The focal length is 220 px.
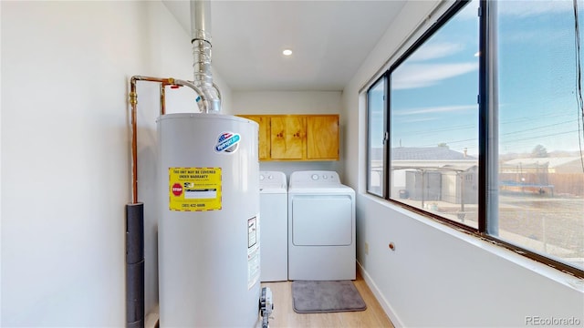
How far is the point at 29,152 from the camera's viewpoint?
71 centimetres

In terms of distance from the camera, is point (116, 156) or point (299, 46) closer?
point (116, 156)

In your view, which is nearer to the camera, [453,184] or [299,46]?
[453,184]

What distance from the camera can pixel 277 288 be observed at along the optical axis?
2232mm

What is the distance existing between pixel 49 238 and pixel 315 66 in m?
2.42

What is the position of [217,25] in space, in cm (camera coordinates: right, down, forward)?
(-58, -107, 171)

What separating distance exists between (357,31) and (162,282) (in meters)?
2.16

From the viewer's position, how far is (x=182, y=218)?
1016 millimetres

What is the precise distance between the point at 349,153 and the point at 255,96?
162 cm

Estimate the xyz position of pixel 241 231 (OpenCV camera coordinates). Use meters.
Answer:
(-0.25, 0.34, 1.10)

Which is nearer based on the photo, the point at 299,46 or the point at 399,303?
the point at 399,303

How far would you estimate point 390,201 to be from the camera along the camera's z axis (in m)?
1.94

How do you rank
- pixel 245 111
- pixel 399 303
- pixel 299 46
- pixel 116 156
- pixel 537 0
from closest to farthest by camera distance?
pixel 537 0 < pixel 116 156 < pixel 399 303 < pixel 299 46 < pixel 245 111

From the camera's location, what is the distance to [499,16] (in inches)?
36.9

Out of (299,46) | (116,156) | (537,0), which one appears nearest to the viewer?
(537,0)

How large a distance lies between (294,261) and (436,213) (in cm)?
152

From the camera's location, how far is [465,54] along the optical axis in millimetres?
1139

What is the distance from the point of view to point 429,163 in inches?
57.3

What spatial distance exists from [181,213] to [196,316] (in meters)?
0.49

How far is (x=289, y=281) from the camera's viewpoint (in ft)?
7.72

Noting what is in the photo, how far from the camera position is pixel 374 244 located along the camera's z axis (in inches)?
80.7

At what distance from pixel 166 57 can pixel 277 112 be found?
1943 millimetres

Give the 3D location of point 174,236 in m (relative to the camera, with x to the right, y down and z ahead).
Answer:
(-0.55, 0.34, 1.03)
